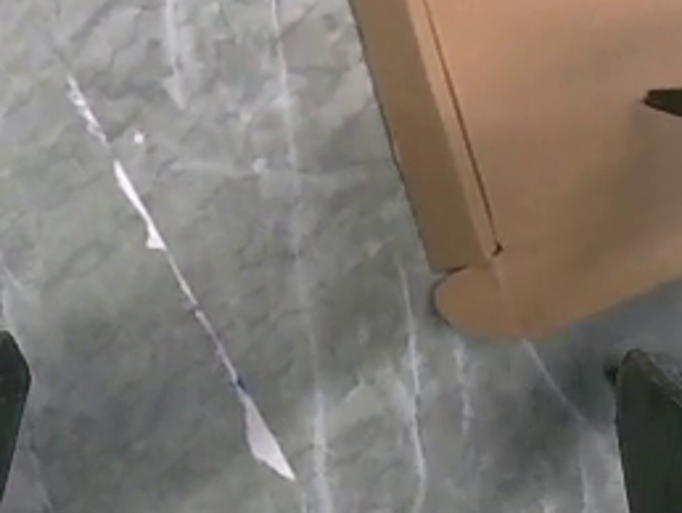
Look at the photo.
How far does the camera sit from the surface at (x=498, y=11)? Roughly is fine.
Around 0.27 m
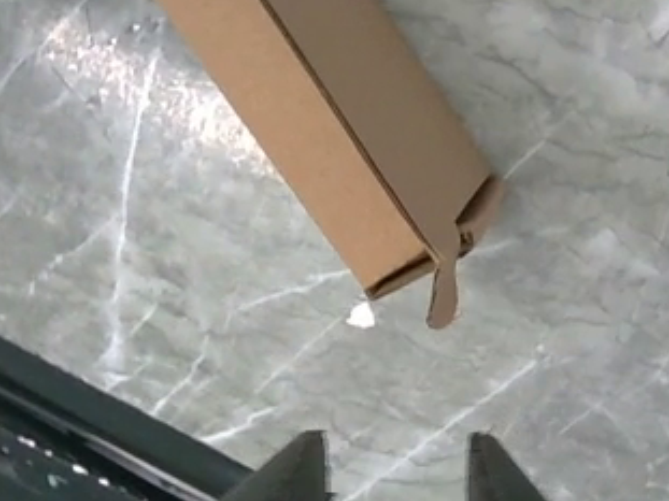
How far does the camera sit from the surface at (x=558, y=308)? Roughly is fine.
Around 0.26 m
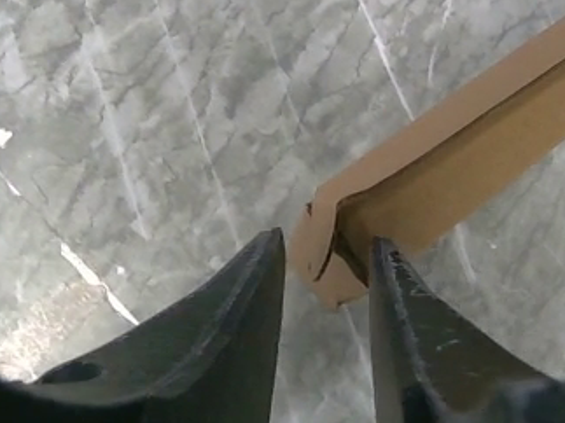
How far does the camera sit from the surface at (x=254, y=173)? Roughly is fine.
Around 0.25 m
